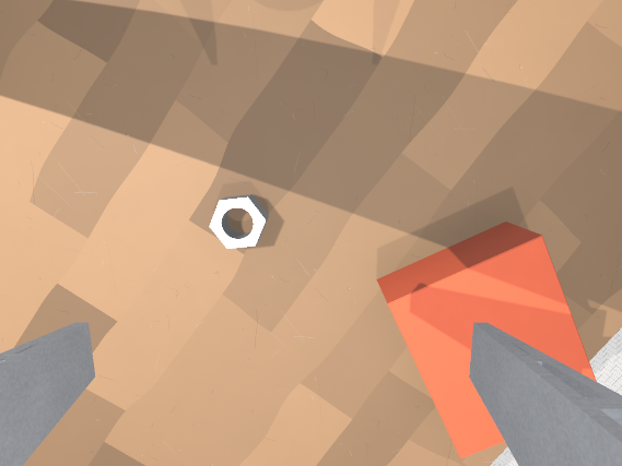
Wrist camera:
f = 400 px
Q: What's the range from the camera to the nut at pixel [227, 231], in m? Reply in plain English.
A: The nut at pixel [227, 231] has a depth from the camera of 0.318 m.
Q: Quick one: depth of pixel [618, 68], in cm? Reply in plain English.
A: In this image, the depth of pixel [618, 68] is roughly 30.1 cm.
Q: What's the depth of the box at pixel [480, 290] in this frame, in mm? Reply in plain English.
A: The estimated depth of the box at pixel [480, 290] from the camera is 281 mm.
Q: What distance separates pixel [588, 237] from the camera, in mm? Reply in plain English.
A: Pixel [588, 237] is at a depth of 328 mm.
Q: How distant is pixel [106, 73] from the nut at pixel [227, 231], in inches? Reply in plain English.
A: The straight-line distance between the nut at pixel [227, 231] and pixel [106, 73] is 5.9 in.
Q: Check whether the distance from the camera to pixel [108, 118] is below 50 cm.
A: yes
